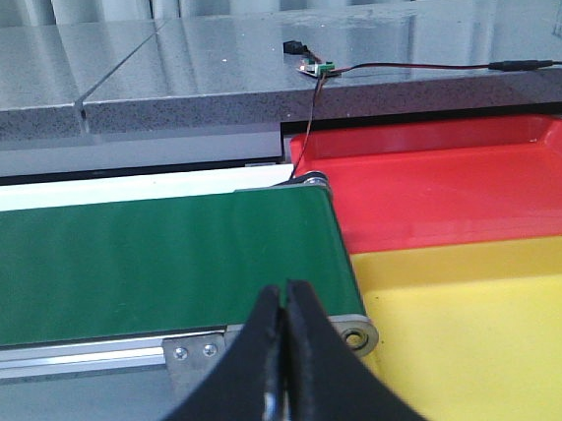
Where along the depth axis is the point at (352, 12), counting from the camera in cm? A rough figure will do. 100 cm
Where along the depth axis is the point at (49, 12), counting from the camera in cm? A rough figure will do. 111 cm
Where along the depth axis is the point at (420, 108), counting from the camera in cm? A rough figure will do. 56 cm
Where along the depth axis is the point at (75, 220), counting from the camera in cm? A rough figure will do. 37 cm
